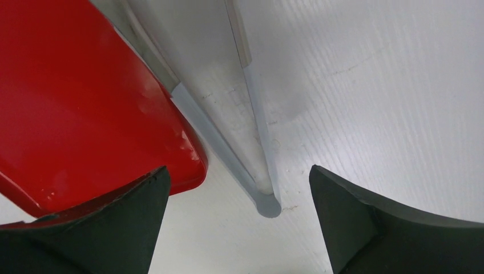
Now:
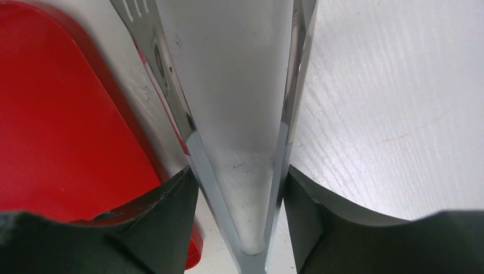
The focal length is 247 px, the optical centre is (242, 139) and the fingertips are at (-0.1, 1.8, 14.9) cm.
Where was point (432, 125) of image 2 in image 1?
[375, 57]
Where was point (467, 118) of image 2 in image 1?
[405, 51]
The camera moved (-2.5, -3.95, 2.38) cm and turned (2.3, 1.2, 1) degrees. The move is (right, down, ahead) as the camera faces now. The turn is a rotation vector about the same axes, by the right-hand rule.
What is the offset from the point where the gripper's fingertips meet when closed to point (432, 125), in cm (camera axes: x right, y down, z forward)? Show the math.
In image 1: (375, 57)
Lens distortion: small
Without the rotation = (375, 57) rotated by (-2.3, -1.2, -1) degrees = (365, 66)
Disparity in x = 365 - 432 = -67 px
Pixels from centre = 365 - 242 = 123 px
Depth = (focal length * move right - pixels from centre * move ahead) / disparity = (247 * (-2.5) - 123 * 2.38) / (-67) = (-617.5 - 292.74) / (-67) = -910.24 / (-67) = 13.6 cm
Right of the camera = (x - centre x) * depth / focal length = (432 - 242) * 13.6 / 247 = 10.5 cm
Down from the camera = (y - centre y) * depth / focal length = (125 - 139) * 13.6 / 247 = -0.8 cm
From the fingertips = (right, down, depth) - fingertips = (10.5, -0.8, 13.6) - (-0.1, 1.8, 14.9) = (10.6, -2.6, -1.3) cm
Between the fingers? no
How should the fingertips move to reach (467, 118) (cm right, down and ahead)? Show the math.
In image 1: (405, 51)
Lens distortion: small
Without the rotation = (405, 51) rotated by (-2.3, -1.2, -1) degrees = (394, 60)
Disparity in x = 394 - 467 = -73 px
Pixels from centre = 394 - 242 = 152 px
Depth = (focal length * move right - pixels from centre * move ahead) / disparity = (247 * (-2.5) - 152 * 2.38) / (-73) = (-617.5 - 361.76) / (-73) = -979.26 / (-73) = 13.4 cm
Right of the camera = (x - centre x) * depth / focal length = (467 - 242) * 13.4 / 247 = 12.2 cm
Down from the camera = (y - centre y) * depth / focal length = (118 - 139) * 13.4 / 247 = -1.1 cm
From the fingertips = (right, down, depth) - fingertips = (12.2, -1.1, 13.4) - (-0.1, 1.8, 14.9) = (12.3, -2.9, -1.5) cm
Between the fingers? no
